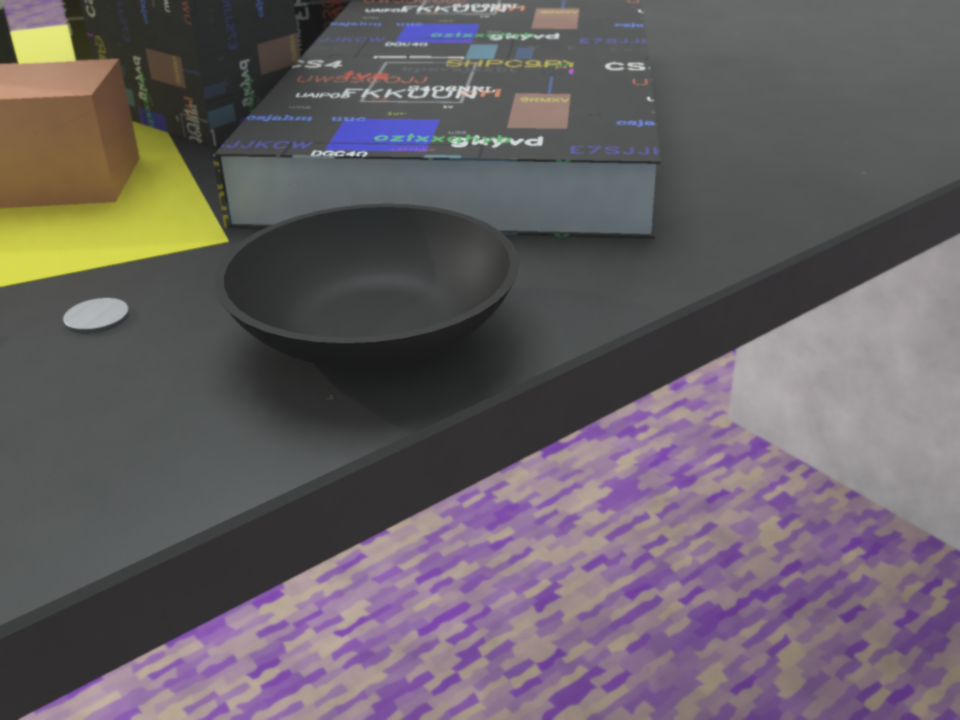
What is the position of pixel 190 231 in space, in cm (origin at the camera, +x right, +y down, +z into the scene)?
(-11.5, -5.1, 40.6)

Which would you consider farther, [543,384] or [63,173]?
[63,173]

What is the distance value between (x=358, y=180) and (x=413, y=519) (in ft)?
3.121

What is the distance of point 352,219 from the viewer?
363 millimetres

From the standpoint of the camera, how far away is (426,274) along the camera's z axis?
35.7 cm

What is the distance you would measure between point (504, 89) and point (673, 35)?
0.232 meters

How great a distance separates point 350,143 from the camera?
0.399m

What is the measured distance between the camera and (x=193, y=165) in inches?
18.46

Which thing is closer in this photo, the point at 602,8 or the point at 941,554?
the point at 602,8

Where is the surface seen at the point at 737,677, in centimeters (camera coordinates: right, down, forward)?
(27.3, 33.6, 108.0)

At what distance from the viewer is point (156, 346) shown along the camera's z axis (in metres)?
0.333

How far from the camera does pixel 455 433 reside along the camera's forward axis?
297 mm

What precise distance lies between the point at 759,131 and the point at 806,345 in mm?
875

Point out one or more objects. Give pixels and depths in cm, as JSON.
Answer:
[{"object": "book", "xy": [459, 119], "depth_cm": 42.0}, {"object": "bowl", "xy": [367, 283], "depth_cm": 35.7}]

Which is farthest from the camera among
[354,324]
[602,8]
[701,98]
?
[602,8]

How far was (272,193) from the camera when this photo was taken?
0.402 metres

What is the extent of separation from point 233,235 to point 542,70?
0.555 ft

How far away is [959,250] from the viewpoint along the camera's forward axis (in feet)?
3.603
